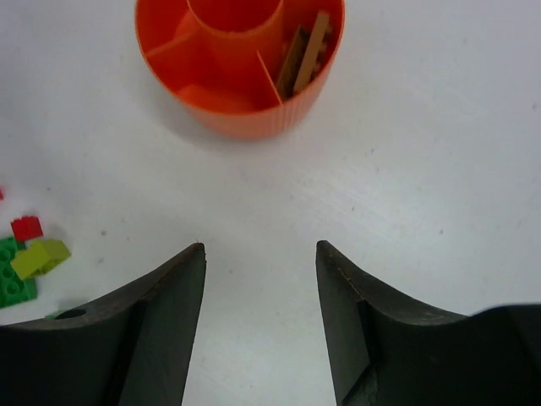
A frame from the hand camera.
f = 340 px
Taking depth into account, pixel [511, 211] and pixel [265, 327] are 0.262 m apart.
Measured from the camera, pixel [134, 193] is 0.323 m away.
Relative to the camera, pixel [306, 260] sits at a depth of 0.318 m.
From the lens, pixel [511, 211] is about 0.319 m away.
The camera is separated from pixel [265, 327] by 0.316 m.
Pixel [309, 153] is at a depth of 0.323 m.
